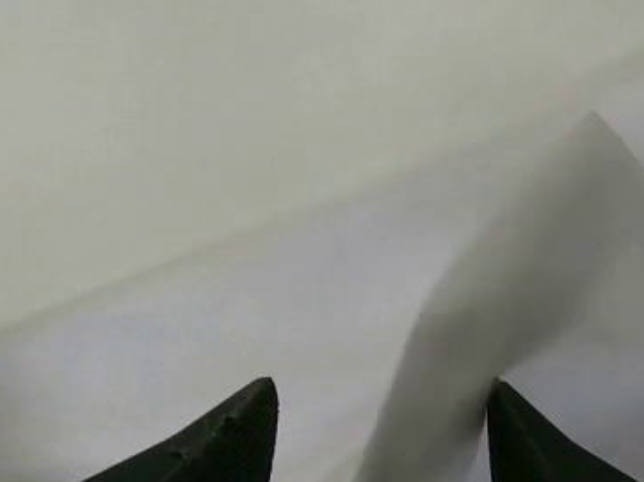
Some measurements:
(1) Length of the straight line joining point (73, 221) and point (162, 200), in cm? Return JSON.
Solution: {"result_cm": 4.6}
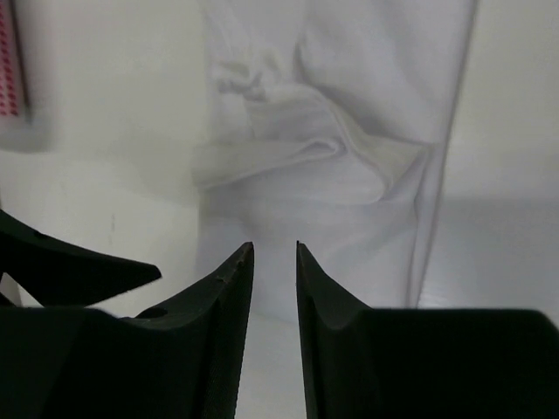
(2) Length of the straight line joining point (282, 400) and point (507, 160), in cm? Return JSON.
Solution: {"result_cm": 27.2}
